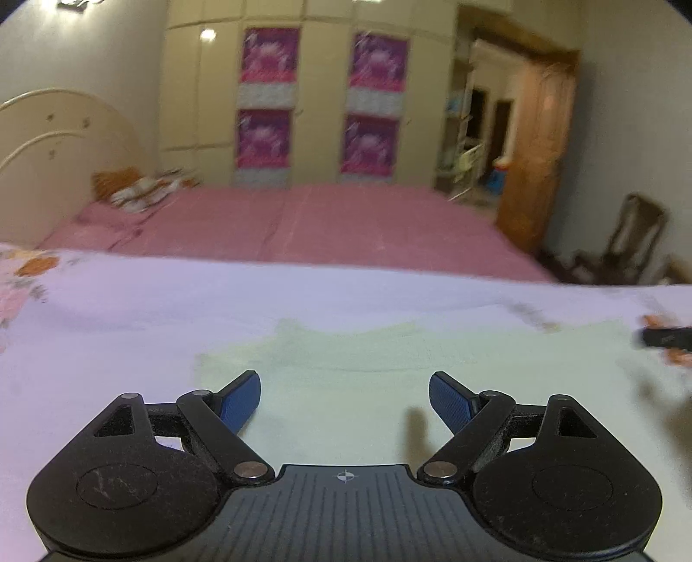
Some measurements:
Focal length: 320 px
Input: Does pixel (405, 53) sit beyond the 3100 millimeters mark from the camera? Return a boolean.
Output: false
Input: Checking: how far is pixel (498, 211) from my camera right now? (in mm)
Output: In camera coordinates, pixel (498, 211) has a depth of 3276 millimeters.
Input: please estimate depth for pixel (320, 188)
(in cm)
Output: The camera is separated from pixel (320, 188) by 158.5 centimeters.
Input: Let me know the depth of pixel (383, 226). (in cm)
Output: The distance between the lens and pixel (383, 226) is 117.4 centimeters.
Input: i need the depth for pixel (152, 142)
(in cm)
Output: Seen from the camera, pixel (152, 142) lies at a depth of 173.0 centimeters.
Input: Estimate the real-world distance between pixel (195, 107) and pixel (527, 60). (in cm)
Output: The distance of pixel (195, 107) from pixel (527, 60) is about 310.3 centimeters.
